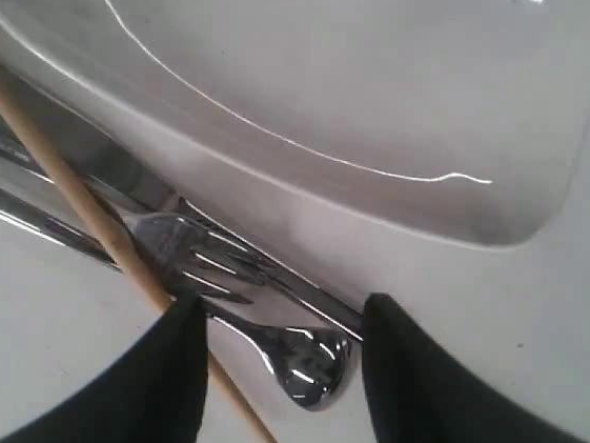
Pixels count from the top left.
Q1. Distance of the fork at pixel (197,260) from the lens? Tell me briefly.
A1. 18.6cm from the camera.

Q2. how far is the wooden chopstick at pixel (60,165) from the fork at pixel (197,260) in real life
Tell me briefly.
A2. Approximately 5.6cm.

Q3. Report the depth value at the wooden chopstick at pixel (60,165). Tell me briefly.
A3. Maybe 16.9cm.

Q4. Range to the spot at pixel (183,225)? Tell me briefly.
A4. Depth: 18.5cm.

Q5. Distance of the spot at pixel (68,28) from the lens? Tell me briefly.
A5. Depth: 18.1cm.

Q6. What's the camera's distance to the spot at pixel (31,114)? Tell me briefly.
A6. Close to 17.0cm.

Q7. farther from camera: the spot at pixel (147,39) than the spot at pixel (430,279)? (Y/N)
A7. N

